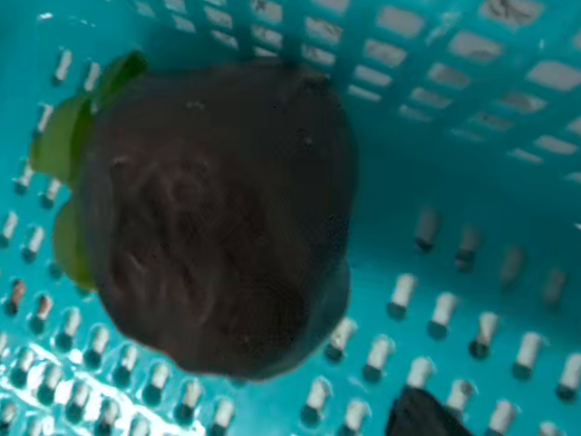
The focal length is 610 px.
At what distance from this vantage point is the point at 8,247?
0.16 m

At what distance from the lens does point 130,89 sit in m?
0.11

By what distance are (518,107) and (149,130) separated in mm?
59

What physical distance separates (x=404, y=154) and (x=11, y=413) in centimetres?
12.5

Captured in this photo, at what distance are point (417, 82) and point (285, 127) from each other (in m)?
0.03

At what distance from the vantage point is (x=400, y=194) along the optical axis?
0.501 ft

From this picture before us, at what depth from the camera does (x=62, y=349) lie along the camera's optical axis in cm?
16.5

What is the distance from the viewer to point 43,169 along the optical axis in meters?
0.12

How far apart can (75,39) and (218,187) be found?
7.8 cm

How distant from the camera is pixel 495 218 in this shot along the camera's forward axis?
0.498 ft

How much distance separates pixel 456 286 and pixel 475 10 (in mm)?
84

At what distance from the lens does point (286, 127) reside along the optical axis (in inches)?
4.08

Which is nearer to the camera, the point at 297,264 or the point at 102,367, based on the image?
the point at 297,264

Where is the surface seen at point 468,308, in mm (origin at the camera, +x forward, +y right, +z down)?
(156, 37, 17)

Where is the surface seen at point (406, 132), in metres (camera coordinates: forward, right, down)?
(0.140, 0.024, -0.018)

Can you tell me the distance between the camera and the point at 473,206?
0.498 feet

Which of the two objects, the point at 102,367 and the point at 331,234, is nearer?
the point at 331,234

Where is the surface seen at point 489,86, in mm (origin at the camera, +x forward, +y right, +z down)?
(103, 30, -20)

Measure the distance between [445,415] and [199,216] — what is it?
4.2 cm

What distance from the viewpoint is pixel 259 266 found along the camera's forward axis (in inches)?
3.97
